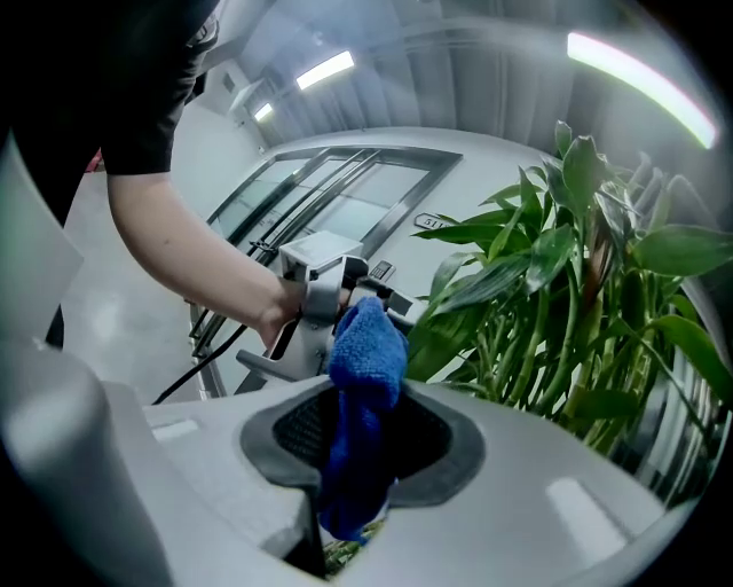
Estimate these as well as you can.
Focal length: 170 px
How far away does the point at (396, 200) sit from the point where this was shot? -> 1.12 metres
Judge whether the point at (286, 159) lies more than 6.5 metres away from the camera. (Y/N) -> N
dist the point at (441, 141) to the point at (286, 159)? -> 3.09 metres
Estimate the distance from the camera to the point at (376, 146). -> 1.49 metres
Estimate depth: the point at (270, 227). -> 1.39 metres
